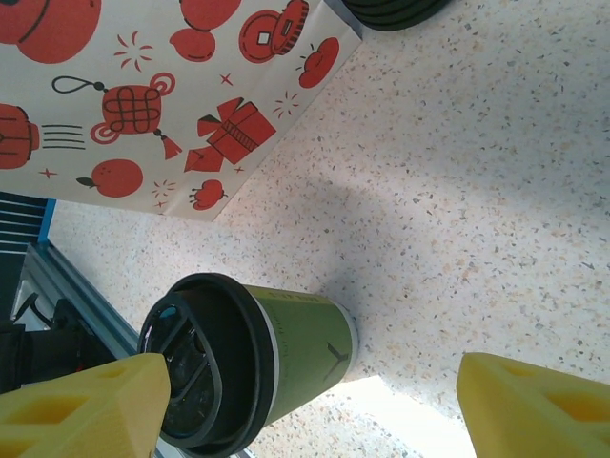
Find out if the table seen at column 457, row 191 is farther than 28 cm from the camera
Format: JSON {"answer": false}
which is nearer, the spot at column 178, row 248 or the spot at column 180, row 183
Format: JSON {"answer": "spot at column 180, row 183"}
How far does the spot at column 437, row 339 sit from the table seen at column 457, row 191, in cm? Format: JSON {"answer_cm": 8.9}
What is the distance between the camera and the spot at column 84, row 77, in cm? Format: JSON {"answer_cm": 20.1}
The spot at column 509, row 222 closer than 10 cm to the lens? Format: JSON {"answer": false}
Let me check the distance from the spot at column 509, row 222 to the spot at column 574, row 267. [cm] Format: JSON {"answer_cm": 3.8}
How far is the spot at column 437, row 339 from where the picture was taken, in cm? Format: JSON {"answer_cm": 22.1}
How far away from the viewer does the spot at column 574, row 267 sit, in cm? Format: JSON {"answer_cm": 18.5}
